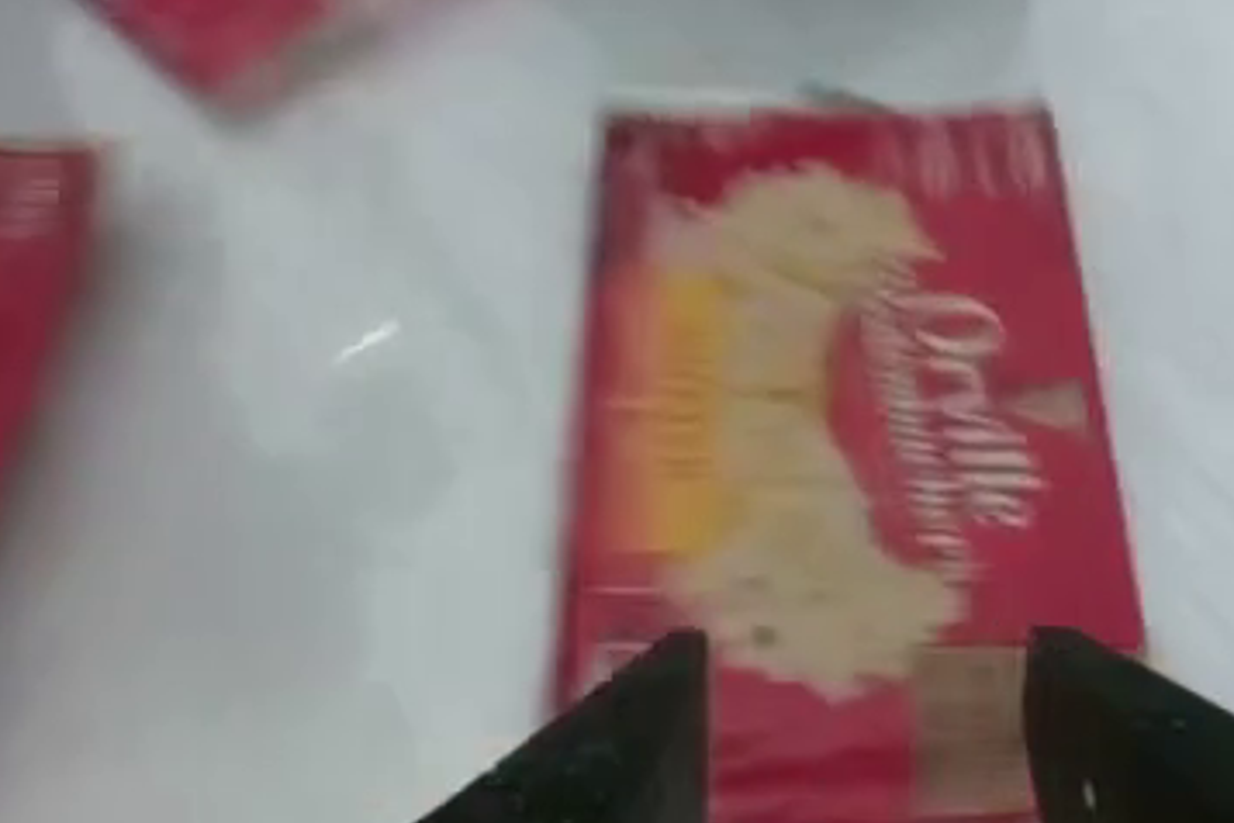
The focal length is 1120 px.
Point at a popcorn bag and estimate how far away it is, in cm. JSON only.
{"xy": [845, 485], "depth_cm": 20.3}
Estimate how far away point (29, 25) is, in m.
0.280
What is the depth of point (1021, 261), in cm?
22.8
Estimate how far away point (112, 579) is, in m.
0.206
